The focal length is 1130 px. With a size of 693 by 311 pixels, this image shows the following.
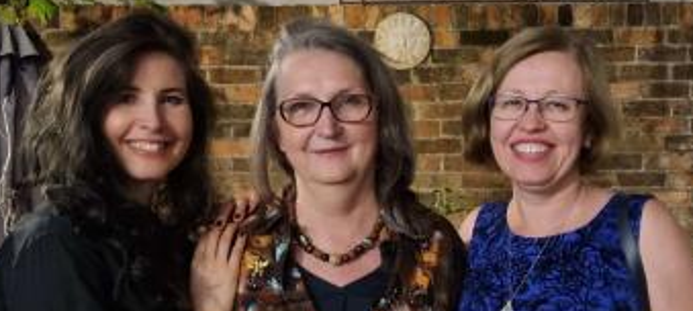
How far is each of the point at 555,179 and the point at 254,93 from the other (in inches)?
118

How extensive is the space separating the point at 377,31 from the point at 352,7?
17 centimetres

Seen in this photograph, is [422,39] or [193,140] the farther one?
[422,39]

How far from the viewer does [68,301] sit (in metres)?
1.51

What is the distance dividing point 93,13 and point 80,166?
3.36 meters

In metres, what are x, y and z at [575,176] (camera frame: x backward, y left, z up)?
(-1.93, -0.40, -0.04)

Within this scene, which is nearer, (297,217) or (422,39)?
(297,217)

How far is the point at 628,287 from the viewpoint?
178cm

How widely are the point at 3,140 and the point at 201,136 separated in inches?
115

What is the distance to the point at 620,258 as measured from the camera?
1.80m

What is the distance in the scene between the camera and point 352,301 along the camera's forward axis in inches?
70.5

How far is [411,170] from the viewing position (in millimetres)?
1936

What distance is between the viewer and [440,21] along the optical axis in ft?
15.7

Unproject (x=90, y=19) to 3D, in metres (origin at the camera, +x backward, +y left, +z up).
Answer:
(-4.88, 1.09, 0.58)

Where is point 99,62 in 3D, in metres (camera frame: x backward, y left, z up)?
(-1.68, 0.36, 0.14)

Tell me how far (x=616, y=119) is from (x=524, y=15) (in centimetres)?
293

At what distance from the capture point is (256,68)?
480 cm

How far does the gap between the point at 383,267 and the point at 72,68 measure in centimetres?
58

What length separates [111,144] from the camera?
172 cm

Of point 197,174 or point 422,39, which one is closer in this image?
point 197,174

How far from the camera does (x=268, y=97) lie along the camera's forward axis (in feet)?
6.20
